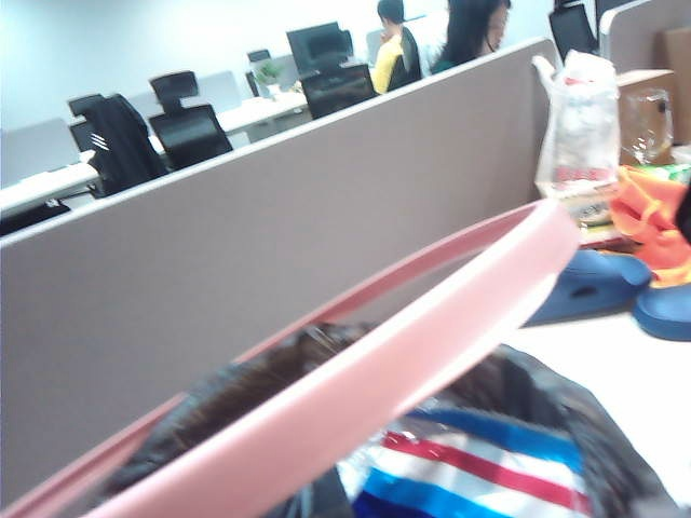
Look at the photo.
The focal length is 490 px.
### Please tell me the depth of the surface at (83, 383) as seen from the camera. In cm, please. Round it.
45 centimetres.

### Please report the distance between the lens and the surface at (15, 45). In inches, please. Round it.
174 inches from the camera.

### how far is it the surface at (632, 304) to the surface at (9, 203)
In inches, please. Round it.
~132 inches

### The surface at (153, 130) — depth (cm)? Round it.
That's 291 centimetres.

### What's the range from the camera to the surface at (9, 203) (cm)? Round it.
The camera is 293 centimetres from the surface at (9, 203).

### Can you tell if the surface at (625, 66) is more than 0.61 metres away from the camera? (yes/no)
yes

